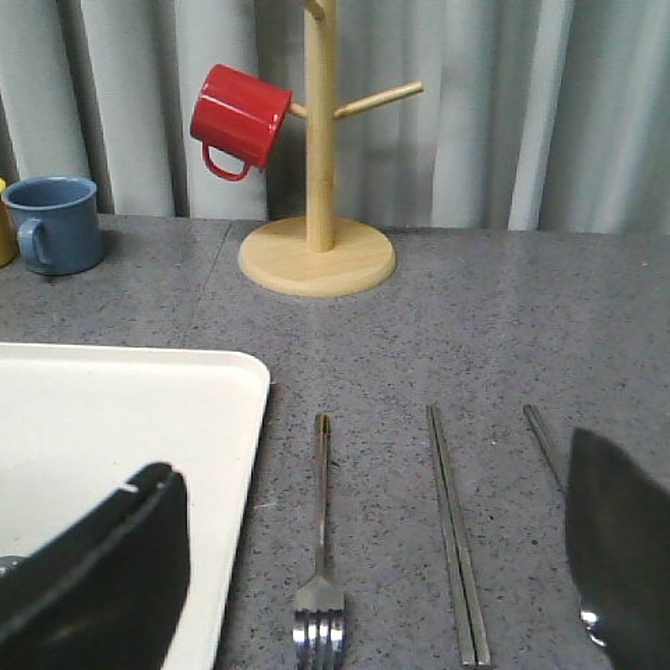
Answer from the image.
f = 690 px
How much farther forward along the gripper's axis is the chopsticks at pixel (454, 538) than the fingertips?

~22 centimeters

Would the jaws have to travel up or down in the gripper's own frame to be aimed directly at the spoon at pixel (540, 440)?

down

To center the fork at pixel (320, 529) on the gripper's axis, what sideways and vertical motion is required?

left 3 centimeters, then down 17 centimeters

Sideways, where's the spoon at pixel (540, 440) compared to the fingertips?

right 11 centimeters

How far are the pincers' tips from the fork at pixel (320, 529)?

~28 centimeters

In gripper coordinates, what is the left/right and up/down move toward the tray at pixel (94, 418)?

left 18 centimeters, then down 15 centimeters

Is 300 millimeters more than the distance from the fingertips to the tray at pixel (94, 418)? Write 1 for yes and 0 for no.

0

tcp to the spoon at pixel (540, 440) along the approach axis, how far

~30 centimeters

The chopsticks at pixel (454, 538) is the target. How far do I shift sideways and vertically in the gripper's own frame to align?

right 4 centimeters, then down 18 centimeters

